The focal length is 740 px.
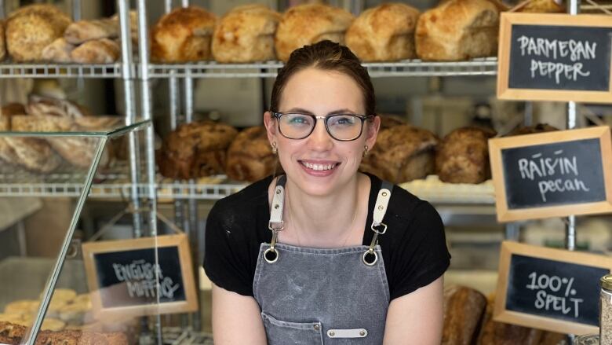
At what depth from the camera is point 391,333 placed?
1698 mm

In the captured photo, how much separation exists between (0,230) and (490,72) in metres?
2.79

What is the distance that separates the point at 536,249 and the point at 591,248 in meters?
2.22

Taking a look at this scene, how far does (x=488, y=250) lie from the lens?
168 inches

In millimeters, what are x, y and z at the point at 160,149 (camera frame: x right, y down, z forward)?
(-480, -75, 2430)

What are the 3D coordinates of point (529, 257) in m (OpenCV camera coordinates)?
(0.64, 0.24, 2.12)

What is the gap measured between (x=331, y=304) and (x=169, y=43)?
1.05 metres

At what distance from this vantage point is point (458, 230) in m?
4.32

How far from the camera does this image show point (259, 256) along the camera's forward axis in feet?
5.79

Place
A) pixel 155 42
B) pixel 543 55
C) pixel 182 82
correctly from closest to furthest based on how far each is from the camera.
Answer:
1. pixel 543 55
2. pixel 155 42
3. pixel 182 82

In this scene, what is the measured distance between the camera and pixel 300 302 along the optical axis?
1.74m

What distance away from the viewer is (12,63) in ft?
7.68

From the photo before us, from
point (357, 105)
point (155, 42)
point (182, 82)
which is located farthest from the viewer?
point (182, 82)

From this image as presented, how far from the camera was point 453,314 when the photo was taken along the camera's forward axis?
2.24m

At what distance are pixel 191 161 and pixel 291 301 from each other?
0.77 m

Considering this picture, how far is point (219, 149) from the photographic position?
244 cm

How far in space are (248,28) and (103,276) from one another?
88 cm

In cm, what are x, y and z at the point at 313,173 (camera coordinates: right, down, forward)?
(2, 0, 162)

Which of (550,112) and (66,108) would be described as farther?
(550,112)

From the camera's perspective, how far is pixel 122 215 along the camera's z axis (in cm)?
218

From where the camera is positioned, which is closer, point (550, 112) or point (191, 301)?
point (191, 301)

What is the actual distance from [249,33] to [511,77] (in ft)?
2.61

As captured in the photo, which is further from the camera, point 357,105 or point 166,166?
point 166,166
